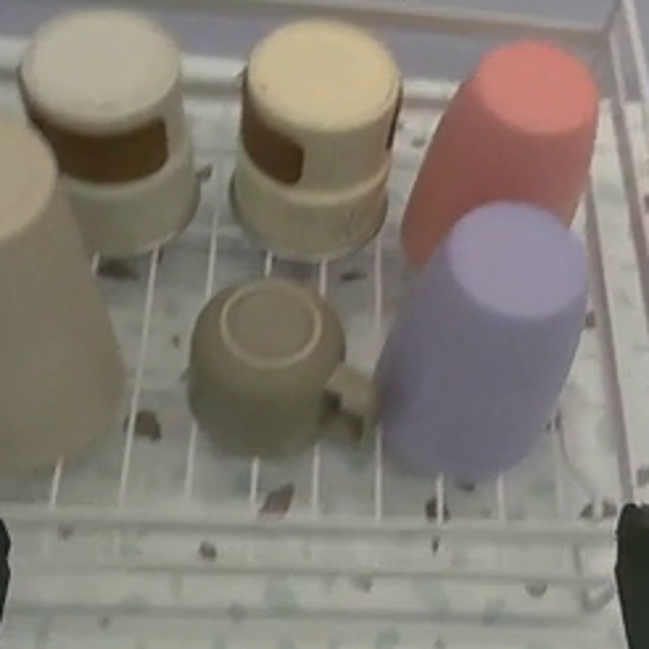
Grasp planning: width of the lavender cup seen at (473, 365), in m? Approximately 0.067 m
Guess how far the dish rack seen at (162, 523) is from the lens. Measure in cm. Approximately 40.8 cm
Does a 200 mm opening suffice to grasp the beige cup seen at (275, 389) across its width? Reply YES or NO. YES
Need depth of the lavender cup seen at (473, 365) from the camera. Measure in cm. Approximately 37.5 cm
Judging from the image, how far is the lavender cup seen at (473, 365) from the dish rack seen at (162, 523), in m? Approximately 0.140 m
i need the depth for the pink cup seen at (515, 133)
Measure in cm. Approximately 40.4 cm
